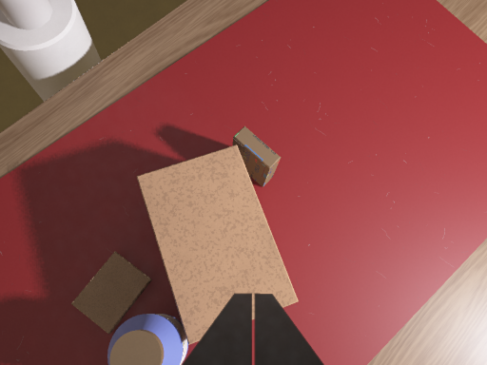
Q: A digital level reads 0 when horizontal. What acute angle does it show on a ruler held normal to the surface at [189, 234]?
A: 90°
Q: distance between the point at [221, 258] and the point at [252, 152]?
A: 10 cm
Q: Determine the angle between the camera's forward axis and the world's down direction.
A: 18°
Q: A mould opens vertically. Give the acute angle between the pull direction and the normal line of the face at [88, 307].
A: 0°
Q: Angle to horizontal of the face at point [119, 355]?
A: 0°
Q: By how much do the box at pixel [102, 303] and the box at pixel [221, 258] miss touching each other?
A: 2 cm
